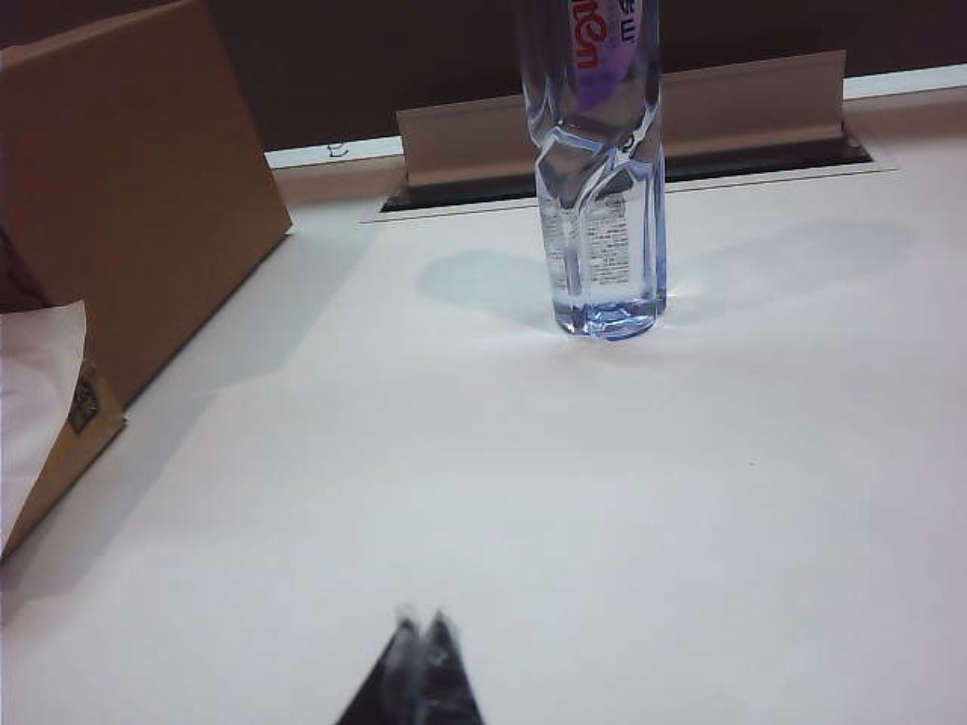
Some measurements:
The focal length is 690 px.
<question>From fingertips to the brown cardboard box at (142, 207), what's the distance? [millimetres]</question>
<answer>383</answer>
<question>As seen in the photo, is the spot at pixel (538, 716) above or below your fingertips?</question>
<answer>below</answer>
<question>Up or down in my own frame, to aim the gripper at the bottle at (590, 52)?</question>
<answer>up</answer>
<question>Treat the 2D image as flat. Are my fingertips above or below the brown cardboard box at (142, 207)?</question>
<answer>below</answer>
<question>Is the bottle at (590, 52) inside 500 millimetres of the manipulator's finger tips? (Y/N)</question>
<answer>Y</answer>
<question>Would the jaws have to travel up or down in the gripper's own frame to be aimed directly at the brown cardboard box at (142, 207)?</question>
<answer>down</answer>
